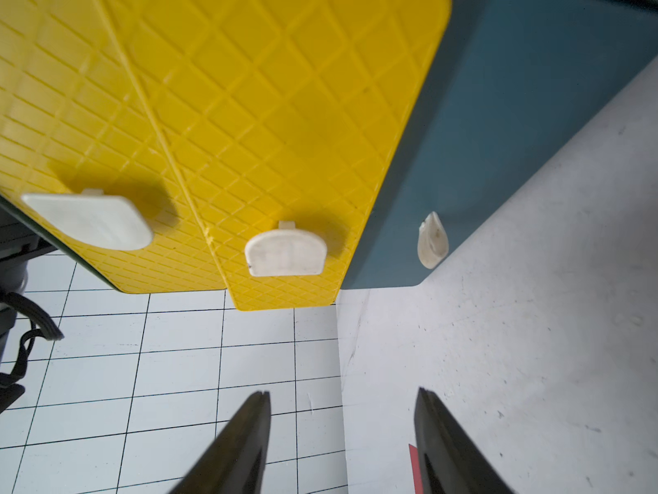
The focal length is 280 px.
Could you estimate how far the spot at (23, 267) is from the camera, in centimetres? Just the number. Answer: 16
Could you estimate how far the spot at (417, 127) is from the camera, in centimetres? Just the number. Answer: 9
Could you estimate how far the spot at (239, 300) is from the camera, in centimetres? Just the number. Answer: 19
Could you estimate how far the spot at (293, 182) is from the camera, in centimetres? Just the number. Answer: 10
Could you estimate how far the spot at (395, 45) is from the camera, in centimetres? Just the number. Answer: 7
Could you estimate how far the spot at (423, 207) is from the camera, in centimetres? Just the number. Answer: 13
